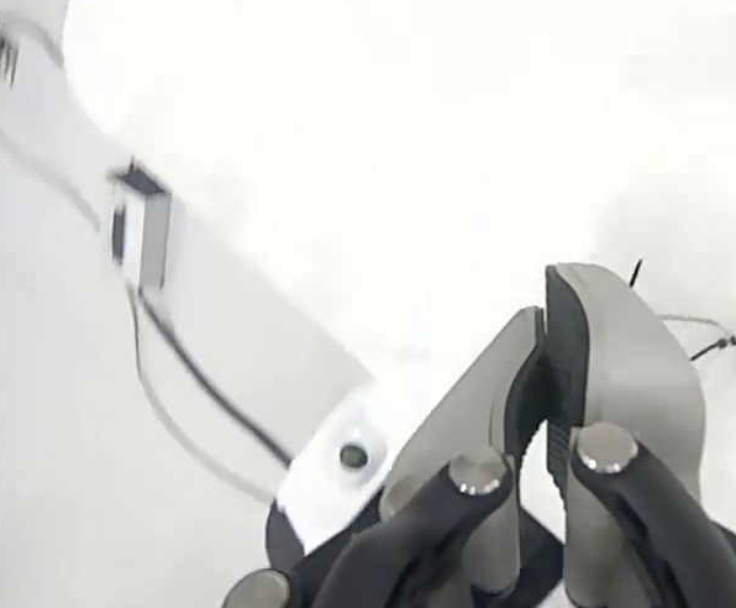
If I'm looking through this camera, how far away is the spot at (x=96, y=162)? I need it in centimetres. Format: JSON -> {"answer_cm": 163.1}
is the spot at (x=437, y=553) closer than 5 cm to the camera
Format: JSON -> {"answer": false}
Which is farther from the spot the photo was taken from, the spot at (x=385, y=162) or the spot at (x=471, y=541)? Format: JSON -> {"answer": "spot at (x=385, y=162)"}
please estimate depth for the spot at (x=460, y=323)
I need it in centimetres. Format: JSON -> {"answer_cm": 37.5}
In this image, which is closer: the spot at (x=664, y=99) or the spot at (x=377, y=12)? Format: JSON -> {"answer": "spot at (x=664, y=99)"}
